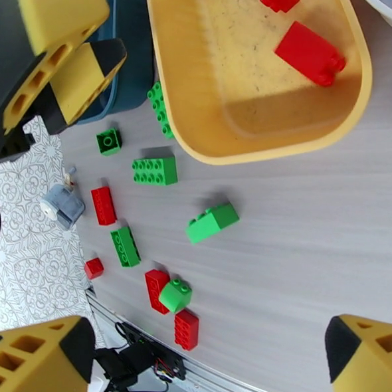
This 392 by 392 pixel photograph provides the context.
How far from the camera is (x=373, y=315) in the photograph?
196 millimetres

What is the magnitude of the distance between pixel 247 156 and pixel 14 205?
2.120 feet

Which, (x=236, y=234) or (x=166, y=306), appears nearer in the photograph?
(x=236, y=234)

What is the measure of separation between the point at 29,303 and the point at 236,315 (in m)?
0.596

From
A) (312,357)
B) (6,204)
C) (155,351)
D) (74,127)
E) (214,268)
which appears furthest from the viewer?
(6,204)

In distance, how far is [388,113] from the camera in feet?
0.524

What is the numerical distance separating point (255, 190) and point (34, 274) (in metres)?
0.643

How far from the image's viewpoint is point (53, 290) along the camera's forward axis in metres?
0.662

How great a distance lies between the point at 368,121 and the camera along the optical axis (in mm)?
173

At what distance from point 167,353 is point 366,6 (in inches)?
22.35

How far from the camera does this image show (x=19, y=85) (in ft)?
0.245

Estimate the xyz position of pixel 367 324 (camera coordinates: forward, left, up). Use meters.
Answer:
(0.073, -0.057, -0.044)

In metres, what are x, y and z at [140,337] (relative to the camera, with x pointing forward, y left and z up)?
(0.512, 0.118, -0.289)

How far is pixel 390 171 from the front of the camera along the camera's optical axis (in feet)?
0.555

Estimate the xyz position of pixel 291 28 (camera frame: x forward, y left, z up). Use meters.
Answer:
(0.162, -0.065, 0.118)

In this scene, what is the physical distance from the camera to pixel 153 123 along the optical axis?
0.343 metres

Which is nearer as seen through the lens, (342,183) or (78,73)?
(78,73)

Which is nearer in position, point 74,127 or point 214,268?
point 214,268

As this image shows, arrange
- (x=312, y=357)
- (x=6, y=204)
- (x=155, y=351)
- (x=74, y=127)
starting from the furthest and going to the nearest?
1. (x=6, y=204)
2. (x=74, y=127)
3. (x=155, y=351)
4. (x=312, y=357)

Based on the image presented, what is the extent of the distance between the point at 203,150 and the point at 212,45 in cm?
11.7

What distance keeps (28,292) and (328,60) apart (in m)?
0.784

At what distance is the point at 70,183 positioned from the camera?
0.576 metres

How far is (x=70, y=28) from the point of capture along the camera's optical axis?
7.5 centimetres
